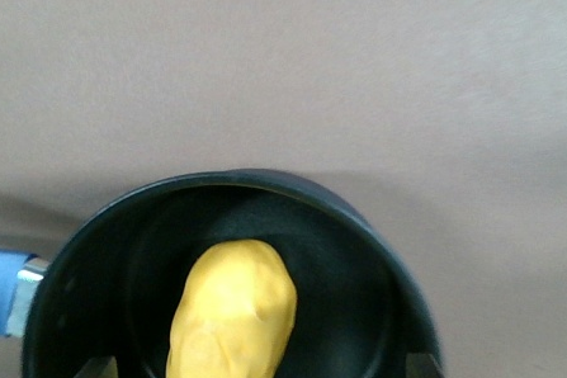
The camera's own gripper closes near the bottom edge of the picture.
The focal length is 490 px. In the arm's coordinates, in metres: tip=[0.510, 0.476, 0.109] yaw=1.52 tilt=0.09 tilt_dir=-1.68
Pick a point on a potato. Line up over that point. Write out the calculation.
Potato: at (234, 319)
Spot straight below the gripper: (284, 295)
Offset right in the image ~ -0.021 m
Offset up in the image ~ -0.005 m
Image right, in the arm's axes = (cos(yaw), sin(yaw)) = (cos(1.52), sin(1.52)) = (0.051, 0.999)
Image up, in the arm's axes = (-sin(yaw), cos(yaw)) = (-0.999, 0.051)
Move = offset right * image right + offset up * image up = -0.021 * (0.051, 0.999) + (-0.005) * (-0.999, 0.051) = (0.004, -0.021) m
Goal = tip + move = (0.510, 0.476) + (0.004, -0.021) = (0.514, 0.455) m
Length of the move = sqrt(0.004**2 + (-0.021)**2) = 0.021 m
Lined up before the move (within 0.02 m)? 0.021 >= 0.02, so no
